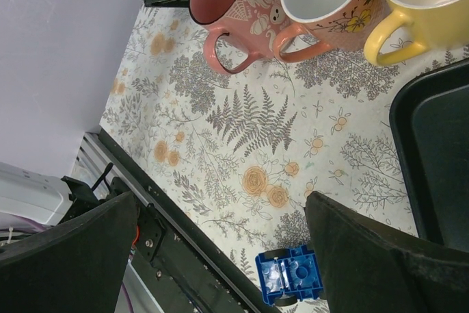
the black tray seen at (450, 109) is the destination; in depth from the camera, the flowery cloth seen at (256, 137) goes closer
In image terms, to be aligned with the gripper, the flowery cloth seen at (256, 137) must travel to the left.
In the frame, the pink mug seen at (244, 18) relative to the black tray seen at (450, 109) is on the left.
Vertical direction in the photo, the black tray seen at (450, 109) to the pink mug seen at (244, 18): up.
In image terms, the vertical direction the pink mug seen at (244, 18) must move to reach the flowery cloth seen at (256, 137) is down.
